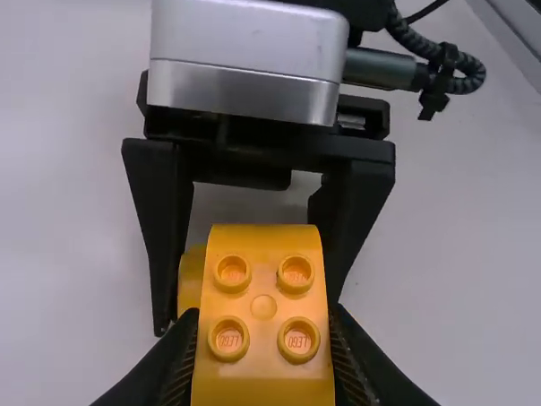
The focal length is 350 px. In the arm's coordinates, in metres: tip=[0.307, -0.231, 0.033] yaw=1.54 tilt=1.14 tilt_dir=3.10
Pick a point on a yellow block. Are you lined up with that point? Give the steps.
Yellow block: at (263, 375)
Spot straight below the gripper: (263, 325)
Offset right in the image: about -0.001 m
Offset up in the image: about -0.014 m
Image right, in the arm's axes = (cos(yaw), sin(yaw)) = (cos(1.54), sin(1.54)) = (0.031, 1.000)
Image up, in the arm's axes = (-sin(yaw), cos(yaw)) = (-1.000, 0.031)
Move = offset right * image right + offset up * image up = -0.001 * (0.031, 1.000) + (-0.014) * (-1.000, 0.031) = (0.014, -0.001) m
Target = tip + move = (0.307, -0.231) + (0.014, -0.001) = (0.321, -0.232) m
Length of the move = sqrt(0.014^2 + (-0.001)^2) = 0.014 m
Lined up (within 0.02 m)? 0.014 < 0.02, so yes
